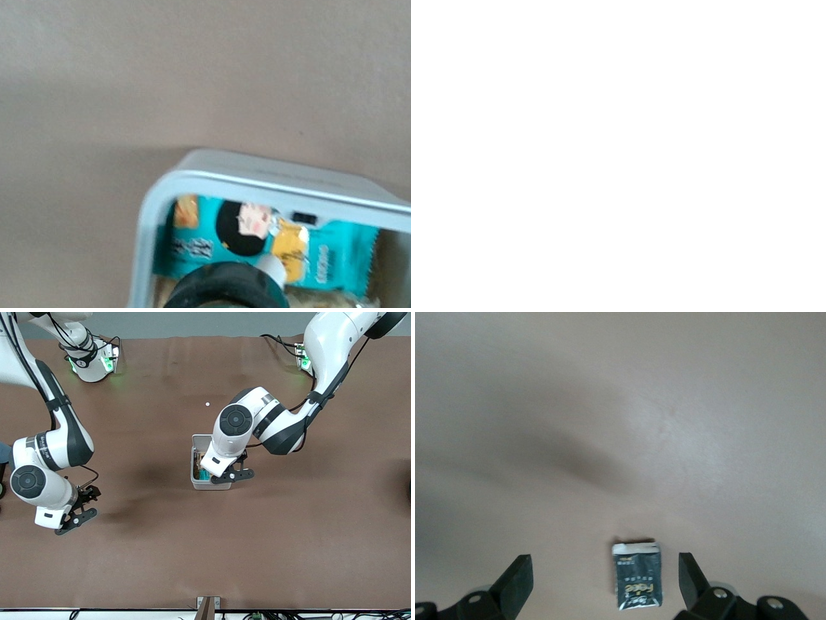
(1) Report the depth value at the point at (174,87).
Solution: 30.5 cm
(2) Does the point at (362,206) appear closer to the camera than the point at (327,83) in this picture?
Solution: yes
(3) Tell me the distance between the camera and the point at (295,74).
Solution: 29.5 cm
